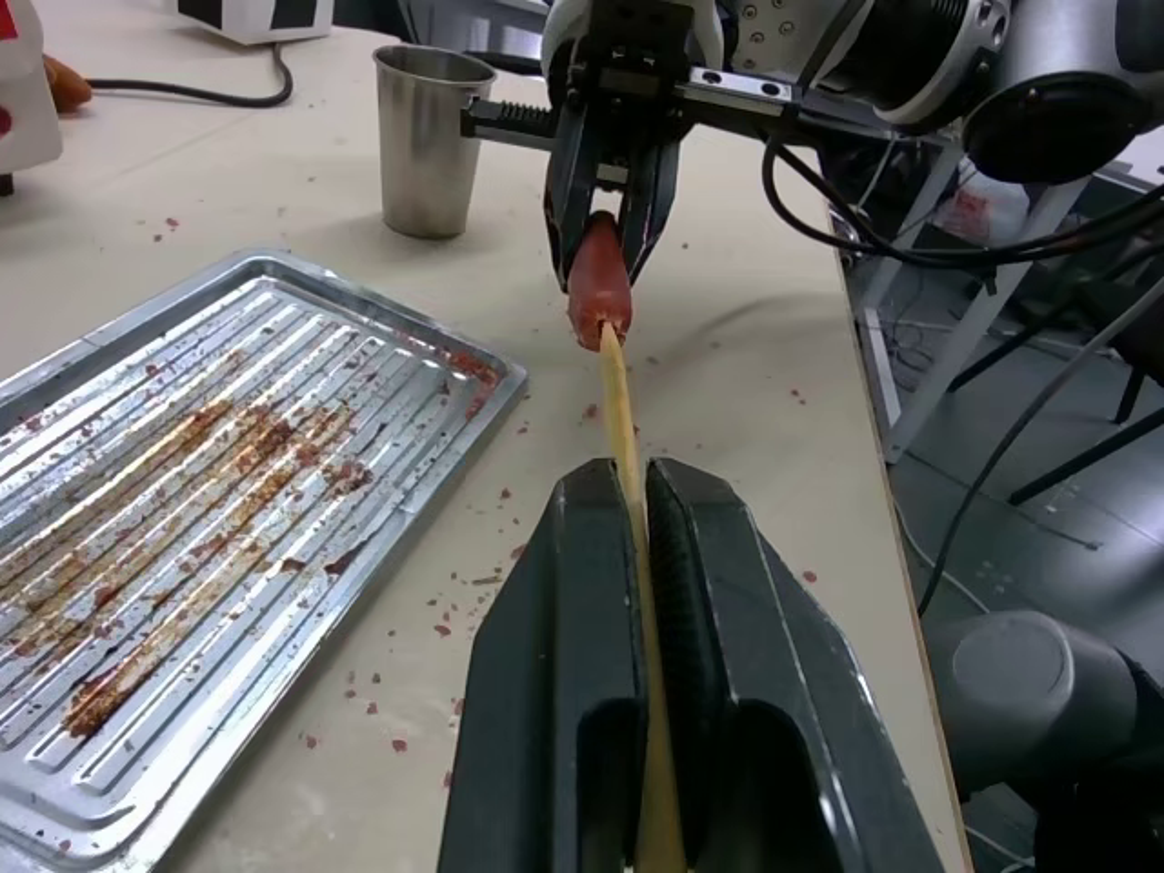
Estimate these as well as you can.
Need the steel cup at (428, 140)'s length. In inches, please. Roughly is fine. Don't use digits. Answer: four inches
Tell me if the steel cup at (428, 140) would slide into a 0.89 inches opening without touching the sides. Answer: no
What's the range from the camera to the skewer at (619, 410)? In inches, please. Roughly is fine. Don't use digits. Answer: five inches
Looking at this photo, what's the depth of the steel cup at (428, 140)? In inches, please. Roughly is fine. Don't use digits. Answer: fourteen inches
